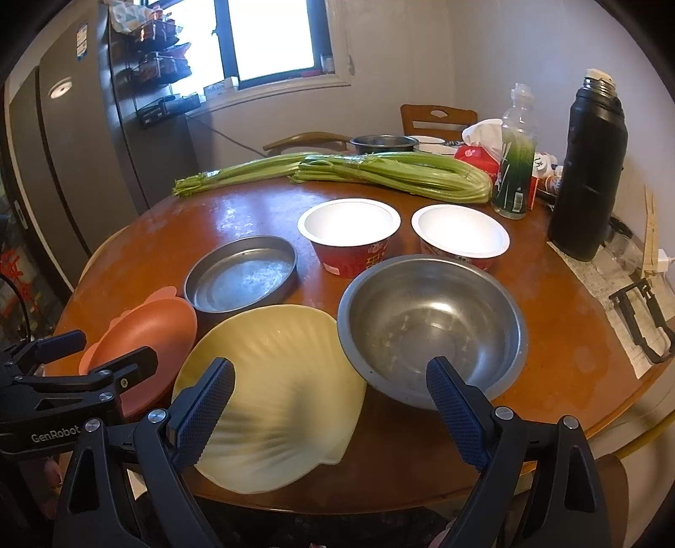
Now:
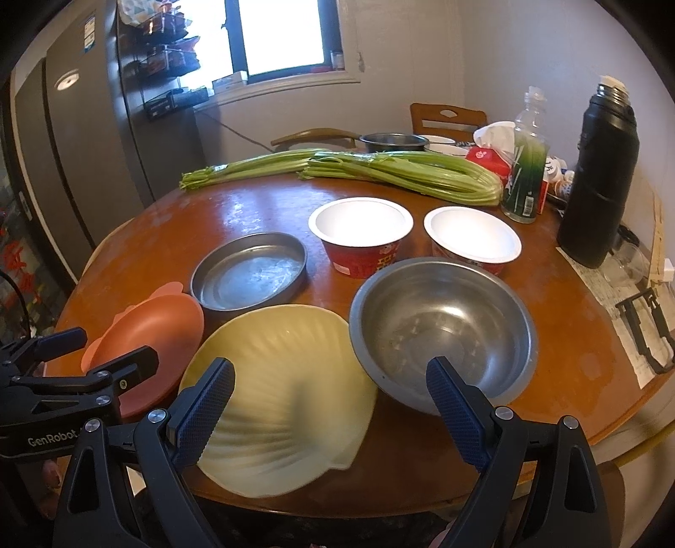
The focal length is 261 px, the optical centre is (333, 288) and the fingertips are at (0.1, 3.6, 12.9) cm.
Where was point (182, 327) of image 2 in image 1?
[177, 329]
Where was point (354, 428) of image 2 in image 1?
[345, 424]
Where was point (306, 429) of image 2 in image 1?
[300, 427]
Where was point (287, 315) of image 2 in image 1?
[278, 315]
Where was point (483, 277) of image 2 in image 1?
[471, 273]
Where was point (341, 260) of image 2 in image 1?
[330, 261]
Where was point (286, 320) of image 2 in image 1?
[277, 320]
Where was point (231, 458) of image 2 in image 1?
[228, 456]
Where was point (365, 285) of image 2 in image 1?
[353, 283]
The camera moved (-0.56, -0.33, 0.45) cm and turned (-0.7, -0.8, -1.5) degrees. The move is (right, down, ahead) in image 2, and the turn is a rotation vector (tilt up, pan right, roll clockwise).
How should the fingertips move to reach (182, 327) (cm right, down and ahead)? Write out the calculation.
Same point in image 1: (177, 329)
Lens distortion: too large to triangulate
Estimated depth ~ 22.4 cm
Right of the camera ~ -14.8 cm
Down from the camera ~ 3.9 cm
From the fingertips = (right, down, depth) - fingertips = (-14.8, 3.9, 22.4) - (0.1, 3.6, 12.9) = (-14.9, 0.3, 9.5) cm
Would the fingertips close on that exact spot? no
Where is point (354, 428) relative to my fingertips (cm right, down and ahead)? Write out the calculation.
Same point in image 1: (345, 424)
Lens distortion: too large to triangulate
Estimated depth ~ 14.9 cm
Right of the camera ~ 1.4 cm
Down from the camera ~ 9.0 cm
From the fingertips = (right, down, depth) - fingertips = (1.4, 9.0, 14.9) - (0.1, 3.6, 12.9) = (1.3, 5.4, 2.0) cm
Would the fingertips close on that exact spot? no
